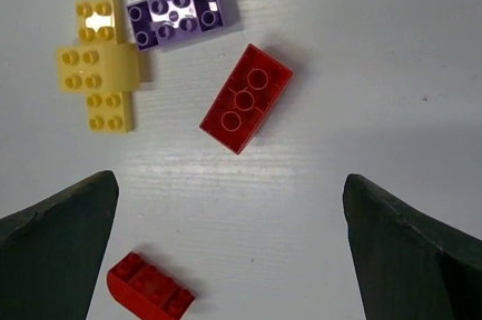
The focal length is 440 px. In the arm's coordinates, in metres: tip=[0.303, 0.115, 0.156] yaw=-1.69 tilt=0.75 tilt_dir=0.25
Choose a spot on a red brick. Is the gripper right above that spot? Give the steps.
Red brick: at (247, 98)
Where the gripper would land: (308, 118)
Gap right in the picture: about -0.036 m
Gap up in the picture: about 0.014 m
Picture right, in the arm's axes = (cos(yaw), sin(yaw)) = (cos(-1.69), sin(-1.69)) = (-0.119, -0.993)
Picture up, in the arm's axes = (-sin(yaw), cos(yaw)) = (0.993, -0.119)
Move = gap right * picture right + gap up * picture up = -0.036 * (-0.119, -0.993) + 0.014 * (0.993, -0.119) = (0.018, 0.034) m
Goal = tip + move = (0.303, 0.115) + (0.018, 0.034) = (0.321, 0.149) m
Length of the move = sqrt(0.018^2 + 0.034^2) = 0.038 m
Lined up (within 0.02 m)? 0.038 >= 0.02, so no
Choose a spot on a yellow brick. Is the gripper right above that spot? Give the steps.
Yellow brick: at (98, 63)
Where the gripper would land: (308, 118)
Gap right in the picture: about -0.134 m
Gap up in the picture: about 0.035 m
Picture right, in the arm's axes = (cos(yaw), sin(yaw)) = (cos(-1.69), sin(-1.69)) = (-0.119, -0.993)
Picture up, in the arm's axes = (-sin(yaw), cos(yaw)) = (0.993, -0.119)
Move = gap right * picture right + gap up * picture up = -0.134 * (-0.119, -0.993) + 0.035 * (0.993, -0.119) = (0.051, 0.129) m
Goal = tip + move = (0.303, 0.115) + (0.051, 0.129) = (0.354, 0.244) m
Length of the move = sqrt(0.051^2 + 0.129^2) = 0.139 m
Lined up (within 0.02 m)? 0.139 >= 0.02, so no
